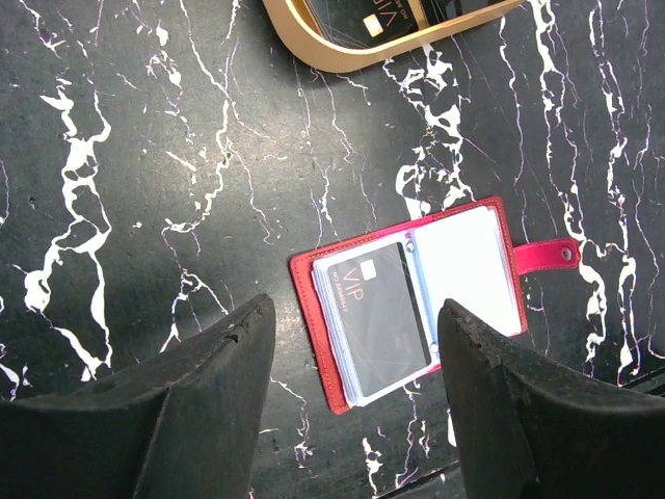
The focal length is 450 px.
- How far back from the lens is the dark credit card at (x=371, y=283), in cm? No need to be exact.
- 28 cm.
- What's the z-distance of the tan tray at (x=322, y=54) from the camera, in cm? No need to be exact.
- 24 cm.
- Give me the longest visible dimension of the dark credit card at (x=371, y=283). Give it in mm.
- 84 mm.
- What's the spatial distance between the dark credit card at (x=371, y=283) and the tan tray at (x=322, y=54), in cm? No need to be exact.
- 13 cm.
